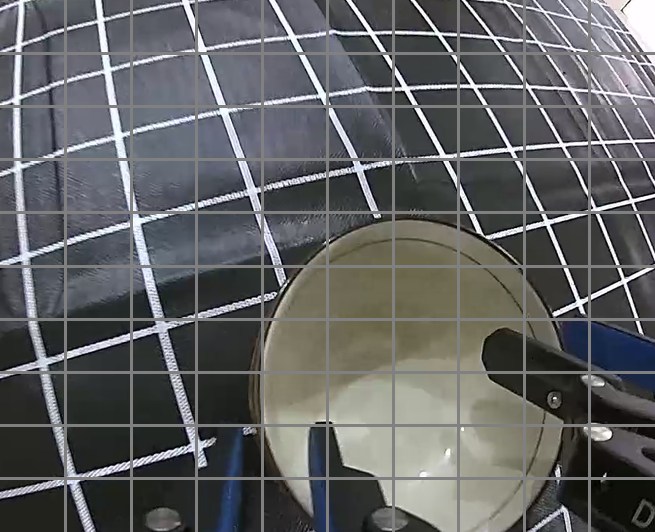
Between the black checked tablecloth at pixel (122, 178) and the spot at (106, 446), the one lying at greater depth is the black checked tablecloth at pixel (122, 178).
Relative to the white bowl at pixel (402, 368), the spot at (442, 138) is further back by 6.5 centimetres.
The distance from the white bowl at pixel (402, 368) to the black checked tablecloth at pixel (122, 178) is 13.1 centimetres.
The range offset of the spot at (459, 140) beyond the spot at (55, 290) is 7.1 centimetres.
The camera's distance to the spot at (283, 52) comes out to 20.9 centimetres.
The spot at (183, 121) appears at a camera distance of 18.2 centimetres.
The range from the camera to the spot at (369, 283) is 13.7 centimetres.
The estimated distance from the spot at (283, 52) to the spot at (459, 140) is 9.8 centimetres.
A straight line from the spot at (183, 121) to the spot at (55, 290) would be 9.0 centimetres long.
